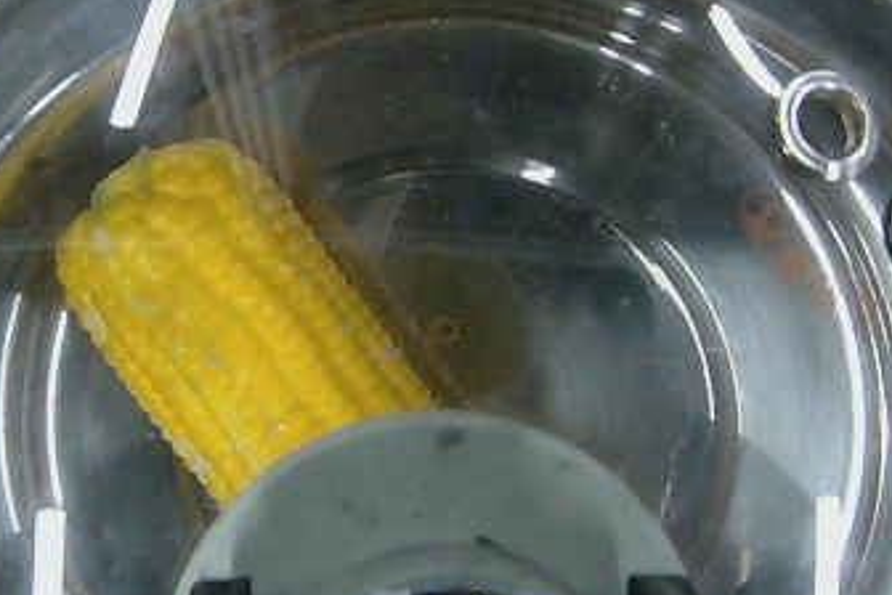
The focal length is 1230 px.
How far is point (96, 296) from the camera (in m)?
0.243
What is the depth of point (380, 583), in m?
0.137
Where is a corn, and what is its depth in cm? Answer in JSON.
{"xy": [216, 304], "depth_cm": 24.2}
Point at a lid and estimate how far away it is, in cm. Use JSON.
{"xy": [723, 200], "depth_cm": 25.0}
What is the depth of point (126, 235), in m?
0.240
